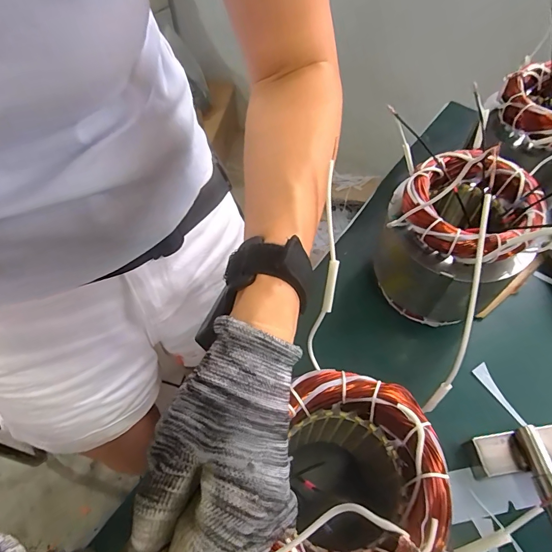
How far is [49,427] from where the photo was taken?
45.4 cm

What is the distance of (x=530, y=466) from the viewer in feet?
1.177

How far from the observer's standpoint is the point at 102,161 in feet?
0.917

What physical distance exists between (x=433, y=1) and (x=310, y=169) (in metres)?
1.205

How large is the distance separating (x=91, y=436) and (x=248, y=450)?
39.6cm

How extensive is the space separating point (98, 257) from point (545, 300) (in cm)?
54.0

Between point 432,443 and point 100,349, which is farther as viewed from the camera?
point 100,349

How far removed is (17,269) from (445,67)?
1.199 meters

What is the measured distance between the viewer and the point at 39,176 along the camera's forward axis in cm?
25.8

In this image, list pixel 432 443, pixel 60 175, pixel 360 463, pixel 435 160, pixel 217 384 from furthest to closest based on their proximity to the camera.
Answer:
1. pixel 435 160
2. pixel 360 463
3. pixel 60 175
4. pixel 432 443
5. pixel 217 384

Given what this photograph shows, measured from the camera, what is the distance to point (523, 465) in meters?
0.365

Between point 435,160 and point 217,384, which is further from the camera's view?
point 435,160

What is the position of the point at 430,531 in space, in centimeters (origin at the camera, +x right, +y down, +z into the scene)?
(8.8, 14.5, 21.3)

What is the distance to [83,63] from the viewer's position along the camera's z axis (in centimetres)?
20.6

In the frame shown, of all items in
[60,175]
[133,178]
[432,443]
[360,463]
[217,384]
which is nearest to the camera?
[217,384]

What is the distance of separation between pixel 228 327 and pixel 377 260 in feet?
1.005

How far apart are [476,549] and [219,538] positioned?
0.482 feet

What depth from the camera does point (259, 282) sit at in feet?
0.711

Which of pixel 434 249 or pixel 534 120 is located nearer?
pixel 434 249

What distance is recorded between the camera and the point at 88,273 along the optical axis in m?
0.335

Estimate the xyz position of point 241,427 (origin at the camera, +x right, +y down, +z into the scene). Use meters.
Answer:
(-0.016, 0.071, 0.178)

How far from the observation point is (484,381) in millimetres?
438

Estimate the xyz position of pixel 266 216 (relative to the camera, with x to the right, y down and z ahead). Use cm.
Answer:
(-0.6, -3.6, 24.0)
